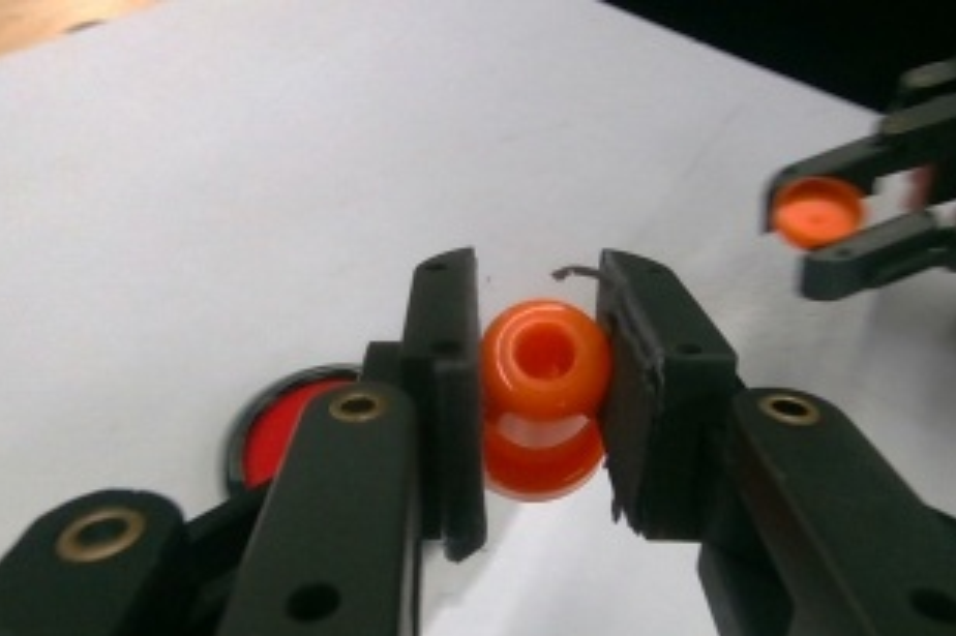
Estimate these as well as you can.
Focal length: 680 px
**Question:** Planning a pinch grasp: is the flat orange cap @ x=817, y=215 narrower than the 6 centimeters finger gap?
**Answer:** yes

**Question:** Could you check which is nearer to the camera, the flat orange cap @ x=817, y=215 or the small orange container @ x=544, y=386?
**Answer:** The small orange container is closer.

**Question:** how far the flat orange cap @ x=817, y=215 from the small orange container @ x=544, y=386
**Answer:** About 16.1 centimeters.

